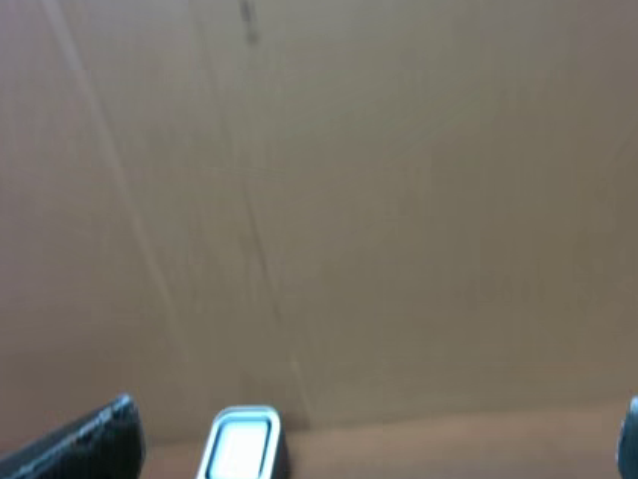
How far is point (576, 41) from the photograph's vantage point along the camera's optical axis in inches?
17.74

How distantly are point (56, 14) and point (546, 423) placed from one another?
724 millimetres

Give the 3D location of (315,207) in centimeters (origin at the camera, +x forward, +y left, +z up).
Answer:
(56.9, 0.2, 3.6)

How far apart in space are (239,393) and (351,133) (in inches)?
15.48

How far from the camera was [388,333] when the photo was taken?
0.62m

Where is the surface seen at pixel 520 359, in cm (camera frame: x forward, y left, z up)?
(61.5, -26.3, -15.7)

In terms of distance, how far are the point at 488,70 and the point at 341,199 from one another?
0.680 ft

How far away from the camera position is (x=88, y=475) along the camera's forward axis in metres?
0.08

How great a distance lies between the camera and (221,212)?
0.59m

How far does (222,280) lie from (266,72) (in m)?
0.26

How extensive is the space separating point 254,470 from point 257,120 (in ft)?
1.28

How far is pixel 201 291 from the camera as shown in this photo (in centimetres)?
63.6

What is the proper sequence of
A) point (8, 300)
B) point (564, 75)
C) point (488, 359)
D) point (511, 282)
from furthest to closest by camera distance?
point (8, 300)
point (488, 359)
point (511, 282)
point (564, 75)

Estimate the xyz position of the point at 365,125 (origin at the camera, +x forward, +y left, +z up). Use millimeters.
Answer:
(520, -50, 120)

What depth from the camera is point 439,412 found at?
2.181ft

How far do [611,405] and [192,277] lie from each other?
22.44 inches

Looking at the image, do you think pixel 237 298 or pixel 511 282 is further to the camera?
pixel 237 298

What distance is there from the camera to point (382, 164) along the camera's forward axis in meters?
0.54

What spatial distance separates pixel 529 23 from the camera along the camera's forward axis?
0.45 metres

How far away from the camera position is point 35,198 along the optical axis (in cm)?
60.9

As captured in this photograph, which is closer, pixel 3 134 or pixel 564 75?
pixel 564 75

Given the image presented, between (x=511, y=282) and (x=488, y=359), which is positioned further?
(x=488, y=359)

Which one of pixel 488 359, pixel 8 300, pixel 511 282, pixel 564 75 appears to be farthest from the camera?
pixel 8 300
